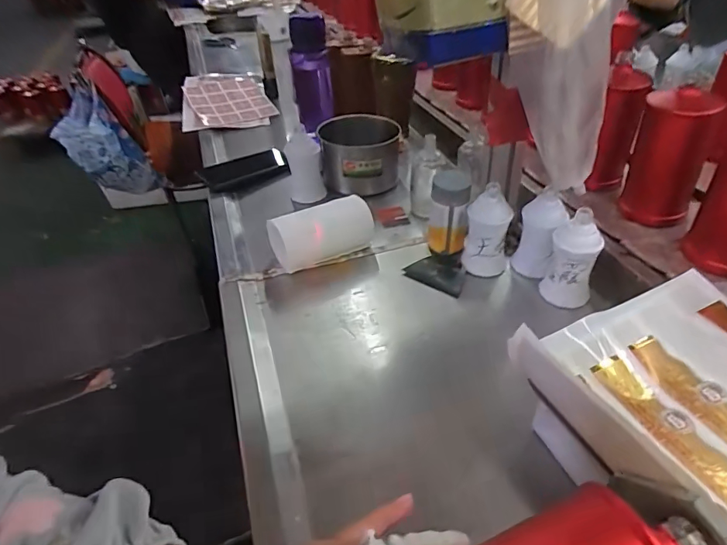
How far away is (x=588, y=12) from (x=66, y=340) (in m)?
1.761

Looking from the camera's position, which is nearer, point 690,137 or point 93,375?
point 690,137

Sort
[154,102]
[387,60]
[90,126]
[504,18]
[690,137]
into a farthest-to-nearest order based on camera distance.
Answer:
[154,102]
[90,126]
[387,60]
[690,137]
[504,18]

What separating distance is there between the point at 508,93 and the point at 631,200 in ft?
0.841

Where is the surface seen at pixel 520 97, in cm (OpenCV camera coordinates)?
(18.4, -20.4, 51.3)

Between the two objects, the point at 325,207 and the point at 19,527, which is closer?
the point at 19,527

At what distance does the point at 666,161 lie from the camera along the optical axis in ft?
1.875

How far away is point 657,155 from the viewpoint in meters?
0.580

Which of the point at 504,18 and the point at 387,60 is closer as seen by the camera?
the point at 504,18

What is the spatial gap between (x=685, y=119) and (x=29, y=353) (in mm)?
1907

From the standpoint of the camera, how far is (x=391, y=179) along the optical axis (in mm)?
769

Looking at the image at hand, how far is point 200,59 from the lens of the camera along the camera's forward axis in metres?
2.076

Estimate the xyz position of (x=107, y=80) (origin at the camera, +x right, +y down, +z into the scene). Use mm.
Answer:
(-830, -627, 1566)

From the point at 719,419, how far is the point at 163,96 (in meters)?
2.632

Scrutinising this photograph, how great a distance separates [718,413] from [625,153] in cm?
44.0

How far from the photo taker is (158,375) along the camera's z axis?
126.3 cm

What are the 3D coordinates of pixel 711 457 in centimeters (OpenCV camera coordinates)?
(26.6, 14.2, 32.4)

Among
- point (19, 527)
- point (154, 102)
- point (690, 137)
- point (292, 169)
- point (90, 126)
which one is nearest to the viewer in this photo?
point (19, 527)

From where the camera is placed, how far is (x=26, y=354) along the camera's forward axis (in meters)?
1.610

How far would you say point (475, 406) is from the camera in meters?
0.977

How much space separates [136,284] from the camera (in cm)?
172.8

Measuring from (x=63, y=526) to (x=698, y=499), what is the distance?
0.375 m

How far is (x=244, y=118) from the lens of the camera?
104.3 centimetres
